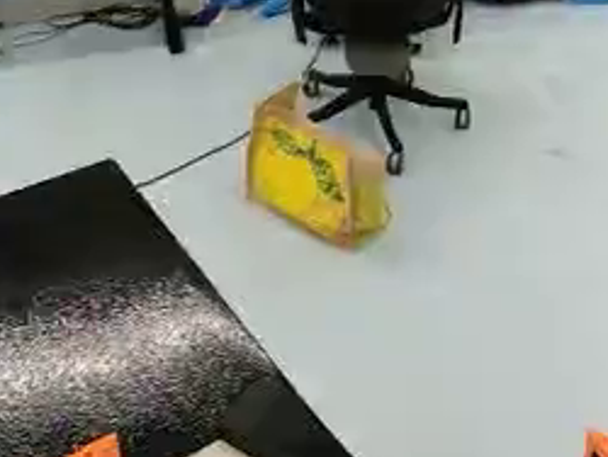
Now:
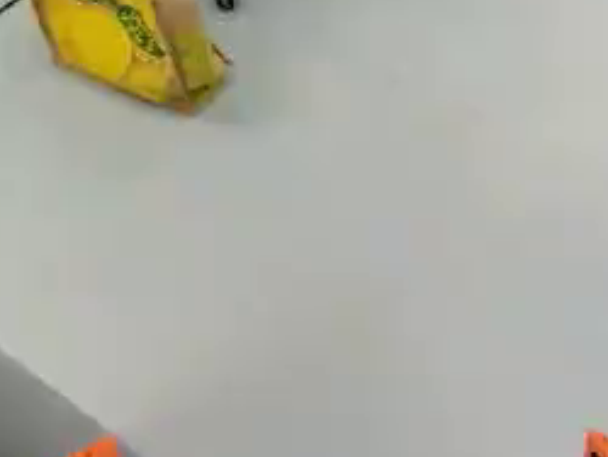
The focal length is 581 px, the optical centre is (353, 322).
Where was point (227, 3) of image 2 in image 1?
[395, 169]
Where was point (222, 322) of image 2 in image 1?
[356, 431]
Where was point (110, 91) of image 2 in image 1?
[289, 222]
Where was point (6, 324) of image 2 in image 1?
hidden
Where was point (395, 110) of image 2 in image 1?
[533, 274]
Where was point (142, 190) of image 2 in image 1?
[302, 306]
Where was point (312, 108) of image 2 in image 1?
[458, 261]
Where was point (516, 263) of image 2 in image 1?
out of view
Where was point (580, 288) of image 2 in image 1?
out of view
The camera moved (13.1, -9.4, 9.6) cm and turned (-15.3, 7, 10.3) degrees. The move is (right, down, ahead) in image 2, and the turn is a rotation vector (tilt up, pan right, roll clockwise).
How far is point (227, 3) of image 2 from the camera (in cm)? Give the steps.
Match in image 1: (395, 169)
Lens distortion: small
With the camera's turn undone = (395, 169) rotated by (15.3, -7, -10.3) degrees = (278, -13)
Shift in x = 278 - 227 = 51 px
Pixels from centre = 278 - 353 = -75 px
Depth = (focal length * move right - pixels from centre * move ahead) / shift = (581 * 13.1 - (-75) * 9.6) / 51 = (7611.1 - (-720)) / 51 = 8331.1 / 51 = 163.4 cm
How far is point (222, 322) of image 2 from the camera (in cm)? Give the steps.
Match in image 1: (356, 431)
Lens distortion: small
With the camera's turn undone = (356, 431) rotated by (15.3, -7, -10.3) degrees = (291, 279)
Shift in x = 291 - 222 = 69 px
Pixels from centre = 291 - 353 = -62 px
Depth = (focal length * move right - pixels from centre * move ahead) / shift = (581 * 13.1 - (-62) * 9.6) / 69 = (7611.1 - (-595.2)) / 69 = 8206.3 / 69 = 118.9 cm
